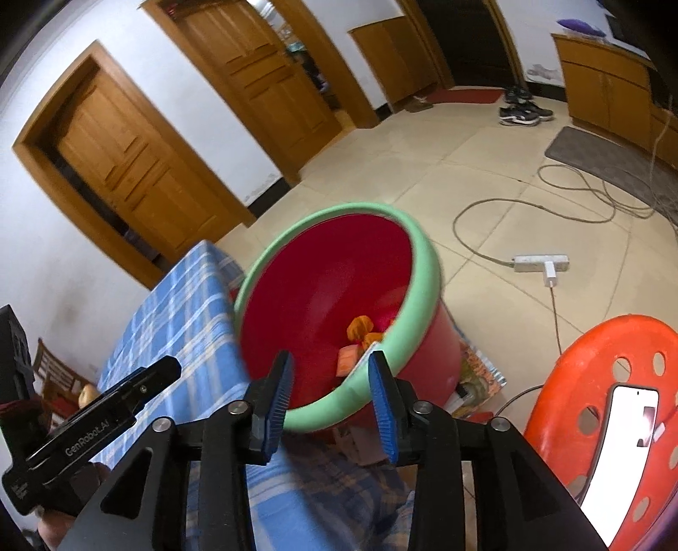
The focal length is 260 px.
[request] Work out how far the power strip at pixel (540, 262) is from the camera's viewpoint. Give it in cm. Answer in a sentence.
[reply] The distance between the camera and the power strip at pixel (540, 262) comes out to 58.2 centimetres.
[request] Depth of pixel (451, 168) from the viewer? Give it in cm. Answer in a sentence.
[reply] The estimated depth of pixel (451, 168) from the camera is 109.7 centimetres.
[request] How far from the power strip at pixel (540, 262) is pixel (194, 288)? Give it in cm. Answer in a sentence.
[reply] Measured in 3D, the distance from pixel (194, 288) to the power strip at pixel (540, 262) is 84.6 centimetres.
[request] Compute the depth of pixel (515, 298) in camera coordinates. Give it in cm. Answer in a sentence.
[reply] The camera sees pixel (515, 298) at a depth of 62.0 centimetres.
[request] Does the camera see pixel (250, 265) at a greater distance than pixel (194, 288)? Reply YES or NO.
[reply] YES.
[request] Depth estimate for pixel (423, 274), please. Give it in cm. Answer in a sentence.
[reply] The camera is separated from pixel (423, 274) by 17.1 centimetres.
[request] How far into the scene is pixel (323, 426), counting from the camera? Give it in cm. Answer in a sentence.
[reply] From where the picture was taken, pixel (323, 426) is about 16.2 centimetres away.
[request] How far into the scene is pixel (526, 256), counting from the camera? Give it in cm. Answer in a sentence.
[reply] Pixel (526, 256) sits 61.9 centimetres from the camera.
